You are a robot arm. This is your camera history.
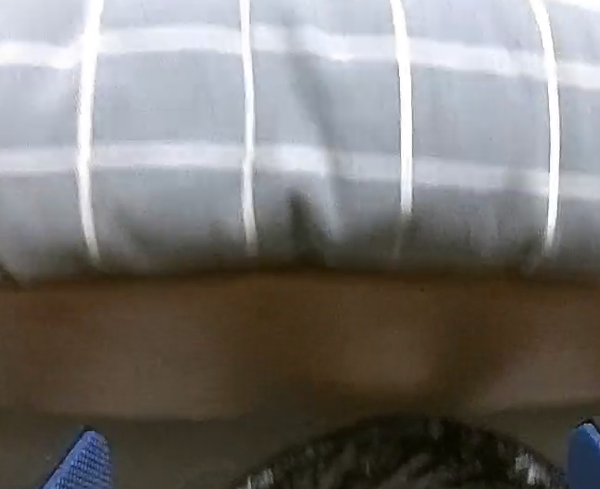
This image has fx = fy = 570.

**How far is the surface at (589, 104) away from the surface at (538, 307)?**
Roughly 112 millimeters.

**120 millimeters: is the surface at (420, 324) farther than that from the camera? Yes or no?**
Yes.

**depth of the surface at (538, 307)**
I'd say 245 millimeters.

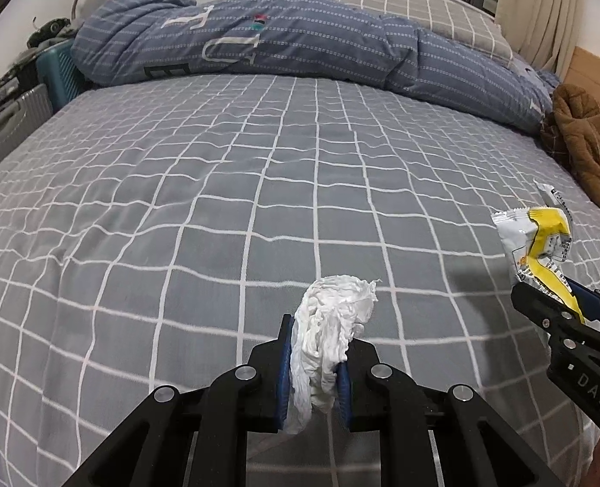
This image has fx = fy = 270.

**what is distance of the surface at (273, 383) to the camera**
Around 69 millimeters.

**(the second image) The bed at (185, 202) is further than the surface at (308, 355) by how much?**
Depth difference is 122 millimeters.

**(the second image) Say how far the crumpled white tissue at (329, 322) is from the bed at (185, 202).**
About 169 millimeters.

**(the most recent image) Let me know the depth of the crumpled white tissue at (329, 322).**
Close to 86 millimeters.

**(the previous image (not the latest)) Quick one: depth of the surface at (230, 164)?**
Looks like 162 millimeters.

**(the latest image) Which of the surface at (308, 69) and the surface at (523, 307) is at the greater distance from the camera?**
The farther one is the surface at (308, 69).

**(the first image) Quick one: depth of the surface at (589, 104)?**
I'd estimate 163 millimeters.

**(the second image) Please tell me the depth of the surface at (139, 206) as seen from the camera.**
Approximately 200 millimeters.

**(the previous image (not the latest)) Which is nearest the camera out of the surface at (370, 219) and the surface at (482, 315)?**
The surface at (370, 219) is in front.

